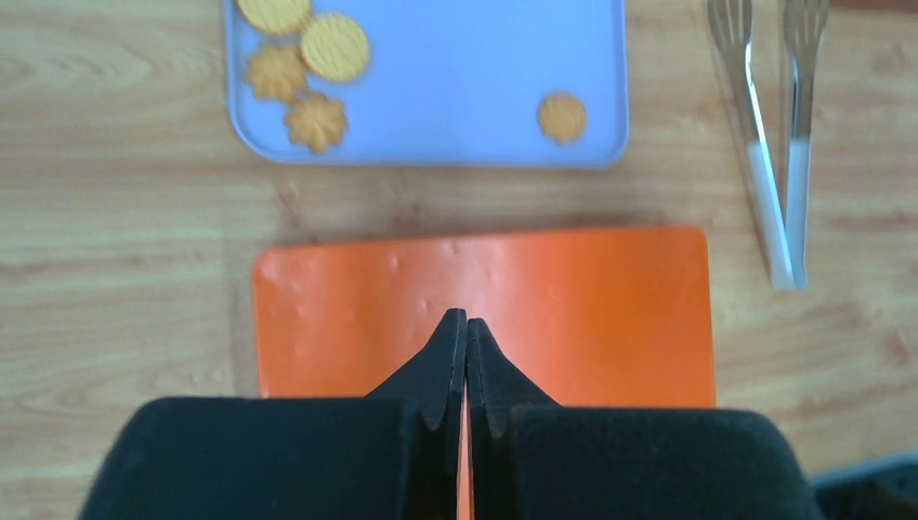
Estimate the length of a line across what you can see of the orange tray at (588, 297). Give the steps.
Actual size: about 31.5 cm
Edge pixels: (254, 317), (709, 317)
Size in pixels = 709 - 254 = 455 px
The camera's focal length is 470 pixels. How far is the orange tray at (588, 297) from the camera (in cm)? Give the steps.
Depth = focal length * actual size / size in pixels = 470 * 31.5 / 455 = 32.5 cm
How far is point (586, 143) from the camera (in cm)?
39.7
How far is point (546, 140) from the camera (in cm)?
38.6
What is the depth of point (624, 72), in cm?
40.1
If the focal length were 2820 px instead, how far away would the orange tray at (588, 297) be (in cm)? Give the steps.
Depth = focal length * actual size / size in pixels = 2820 * 31.5 / 455 = 195.2 cm
